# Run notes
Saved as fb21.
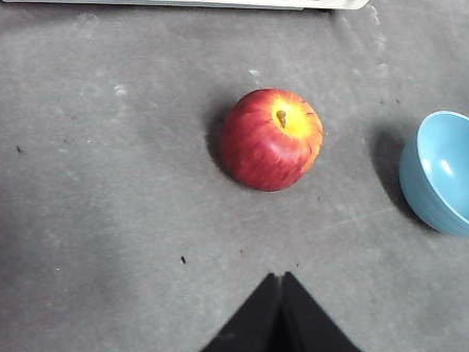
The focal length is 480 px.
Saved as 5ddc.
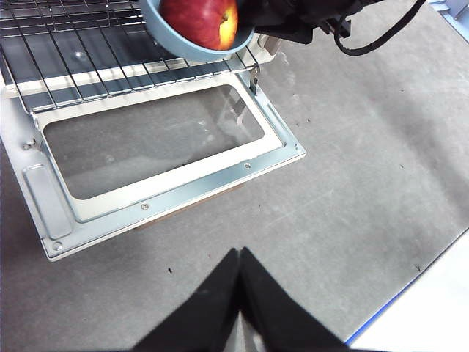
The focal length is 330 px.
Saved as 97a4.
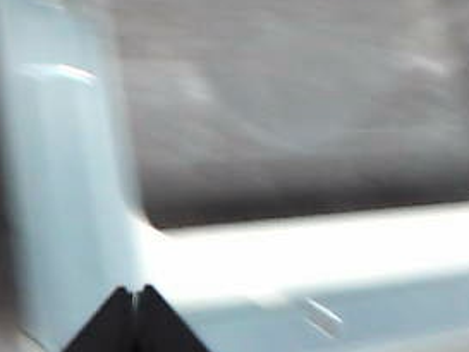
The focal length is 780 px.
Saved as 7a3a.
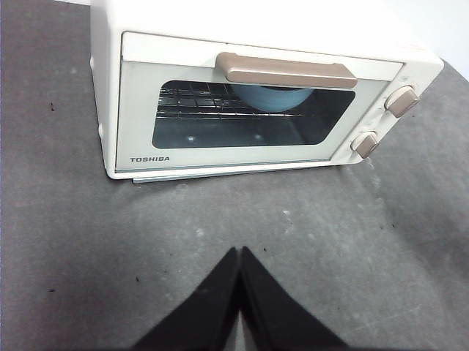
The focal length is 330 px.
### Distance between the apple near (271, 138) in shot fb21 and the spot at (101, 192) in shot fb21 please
about 118 mm

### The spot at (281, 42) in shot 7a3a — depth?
about 289 mm

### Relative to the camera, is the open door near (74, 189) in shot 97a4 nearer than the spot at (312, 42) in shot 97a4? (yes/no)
yes

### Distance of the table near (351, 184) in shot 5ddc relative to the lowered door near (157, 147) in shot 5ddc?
about 275 mm

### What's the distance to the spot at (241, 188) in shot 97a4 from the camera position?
about 281 mm

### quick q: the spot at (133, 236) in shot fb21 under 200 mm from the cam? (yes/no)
no

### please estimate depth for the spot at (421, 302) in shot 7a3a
about 421 mm

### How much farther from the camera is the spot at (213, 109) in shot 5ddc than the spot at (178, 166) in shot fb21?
97 mm

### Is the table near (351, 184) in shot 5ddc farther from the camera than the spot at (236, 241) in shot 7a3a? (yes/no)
yes

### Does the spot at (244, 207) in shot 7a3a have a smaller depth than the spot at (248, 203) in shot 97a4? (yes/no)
no

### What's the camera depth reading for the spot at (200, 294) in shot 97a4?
about 210 mm

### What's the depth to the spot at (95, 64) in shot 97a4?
about 209 mm

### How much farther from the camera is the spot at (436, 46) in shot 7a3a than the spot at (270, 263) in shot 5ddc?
668 mm

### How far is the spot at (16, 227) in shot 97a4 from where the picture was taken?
about 229 mm

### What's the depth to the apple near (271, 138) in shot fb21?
about 325 mm

